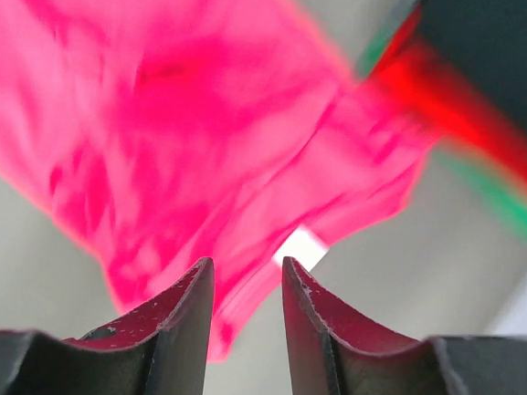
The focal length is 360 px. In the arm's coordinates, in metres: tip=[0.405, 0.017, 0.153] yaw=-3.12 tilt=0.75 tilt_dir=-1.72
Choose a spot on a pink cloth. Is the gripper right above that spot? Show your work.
Pink cloth: at (192, 130)
Going straight down, the gripper lands at: (224, 220)
Error right in the image ≈ -0.023 m
Error up in the image ≈ 0.067 m
Image right, in the arm's axes = (cos(yaw), sin(yaw)) = (cos(-3.12), sin(-3.12)) = (-1.000, -0.022)
Image up, in the arm's axes = (-sin(yaw), cos(yaw)) = (0.022, -1.000)
Move = error right × image right + error up × image up = -0.023 × (-1.000, -0.022) + 0.067 × (0.022, -1.000) = (0.024, -0.066) m
New position = tip + move = (0.405, 0.017) + (0.024, -0.066) = (0.429, -0.049) m
Distance to move = √(0.024² + (-0.066)²) = 0.070 m
Lined up (within 0.02 m)? 0.070 ≥ 0.02, so no
